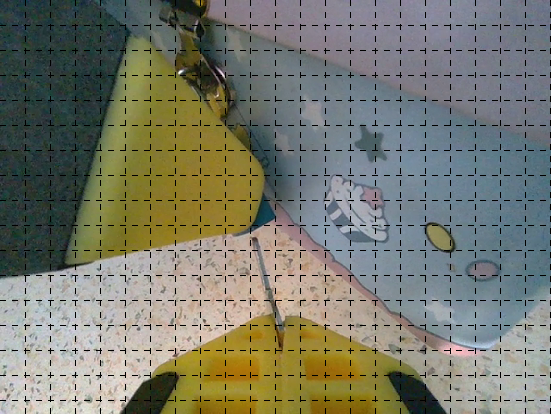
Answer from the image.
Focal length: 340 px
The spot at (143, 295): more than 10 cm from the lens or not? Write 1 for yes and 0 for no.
1
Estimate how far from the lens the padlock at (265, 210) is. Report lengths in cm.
8.3 cm
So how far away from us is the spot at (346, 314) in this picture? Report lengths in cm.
13.4 cm
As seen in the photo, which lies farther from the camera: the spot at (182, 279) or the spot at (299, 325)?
the spot at (182, 279)
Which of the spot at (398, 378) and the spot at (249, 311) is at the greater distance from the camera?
the spot at (249, 311)
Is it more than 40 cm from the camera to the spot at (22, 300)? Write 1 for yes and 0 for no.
0
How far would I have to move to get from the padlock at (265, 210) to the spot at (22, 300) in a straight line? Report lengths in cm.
19.6 cm
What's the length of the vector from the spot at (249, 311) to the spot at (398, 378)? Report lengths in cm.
9.4 cm
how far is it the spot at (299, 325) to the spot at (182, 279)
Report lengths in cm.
9.8 cm
